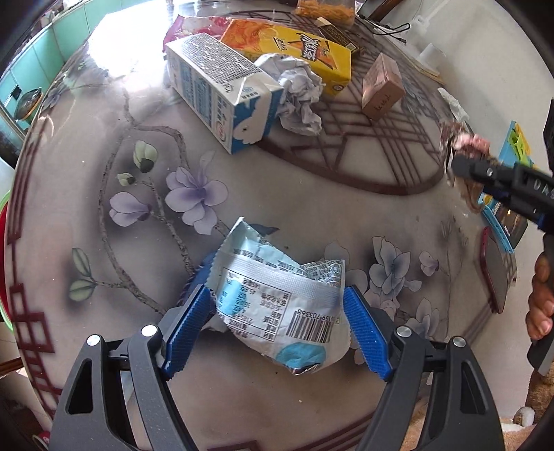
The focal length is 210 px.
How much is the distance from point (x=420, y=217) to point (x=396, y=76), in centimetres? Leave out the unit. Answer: 15.5
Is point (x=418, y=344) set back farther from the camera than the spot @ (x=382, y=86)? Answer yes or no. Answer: no
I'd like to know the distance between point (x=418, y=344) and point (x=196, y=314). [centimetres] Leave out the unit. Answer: 9.7
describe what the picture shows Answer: Black gripper fingers reach toward a crumpled shiny wrapper on a flower-patterned table, with boxes and a crumpled grey wad farther back and another gripper at the right.
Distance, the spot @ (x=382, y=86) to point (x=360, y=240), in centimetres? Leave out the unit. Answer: 15.7
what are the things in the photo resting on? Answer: a tabletop with a floral pattern
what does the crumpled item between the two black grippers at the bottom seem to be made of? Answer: It looks like thin, shiny plastic or foil packaging.
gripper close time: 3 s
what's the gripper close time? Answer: 3 s
